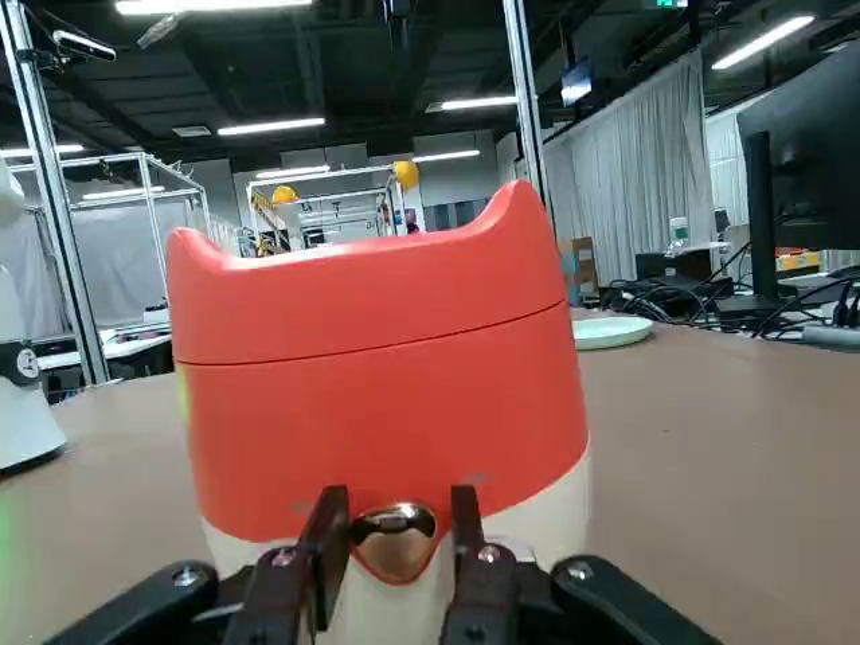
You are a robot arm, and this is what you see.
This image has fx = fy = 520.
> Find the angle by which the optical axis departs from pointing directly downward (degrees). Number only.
83
